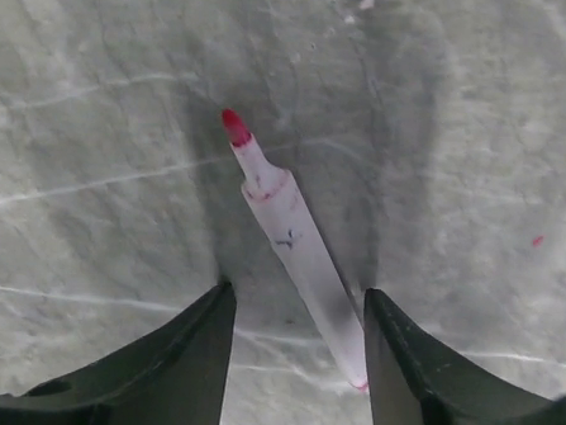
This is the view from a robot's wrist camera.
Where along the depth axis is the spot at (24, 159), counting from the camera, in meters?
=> approximately 0.119 m
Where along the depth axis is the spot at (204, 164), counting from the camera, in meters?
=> approximately 0.120 m
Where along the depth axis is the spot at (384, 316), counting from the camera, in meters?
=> approximately 0.112 m
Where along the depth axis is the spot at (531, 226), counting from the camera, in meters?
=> approximately 0.133 m
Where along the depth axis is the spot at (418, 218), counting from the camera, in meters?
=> approximately 0.131 m
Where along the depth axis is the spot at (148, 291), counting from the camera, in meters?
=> approximately 0.151 m
